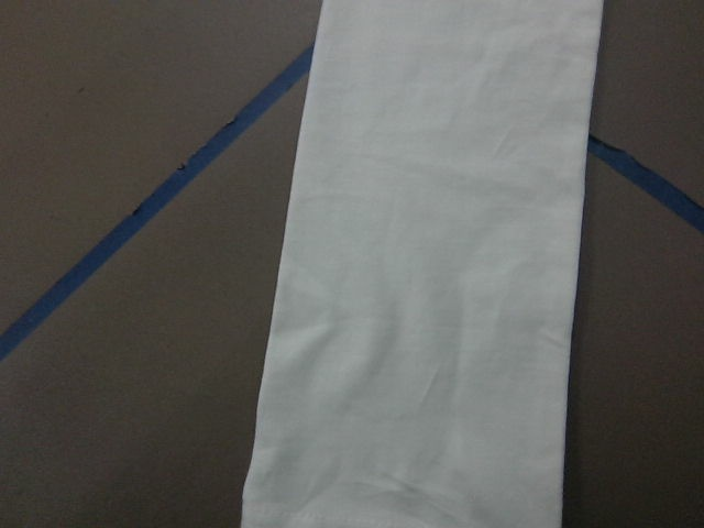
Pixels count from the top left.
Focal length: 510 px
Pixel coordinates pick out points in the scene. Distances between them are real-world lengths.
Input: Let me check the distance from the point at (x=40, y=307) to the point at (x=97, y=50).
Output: 132 mm.
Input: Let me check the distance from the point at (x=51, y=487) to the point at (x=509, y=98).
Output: 256 mm.
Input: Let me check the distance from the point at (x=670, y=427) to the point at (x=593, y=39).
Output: 166 mm.
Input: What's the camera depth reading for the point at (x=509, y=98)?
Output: 227 mm.
